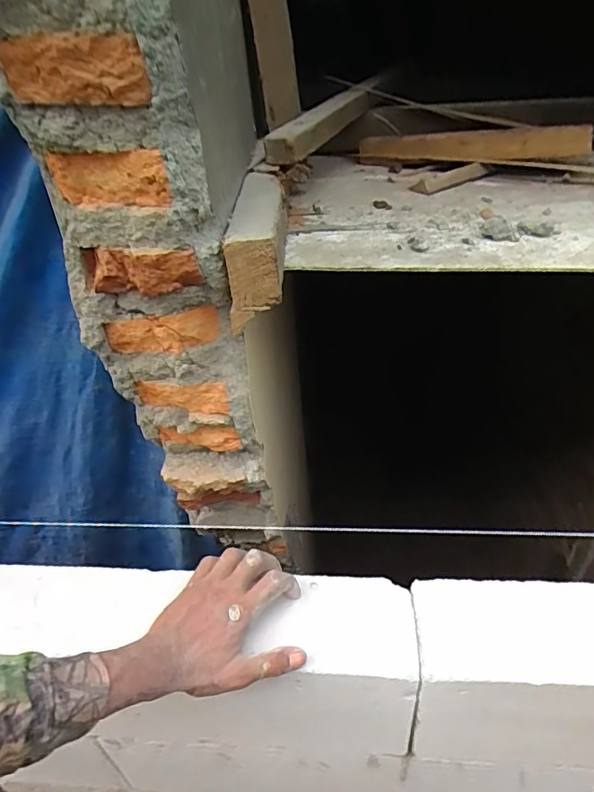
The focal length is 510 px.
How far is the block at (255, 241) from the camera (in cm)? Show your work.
Endpoints: (261, 172), (248, 311)
True size ≈ 13.2 cm
Apparent size = sqrt((261 - 248)^2 + (311 - 172)^2) = 140 px
Distance = focal length * true size / apparent size = 510 * 13.2 / 140 = 48.1 cm
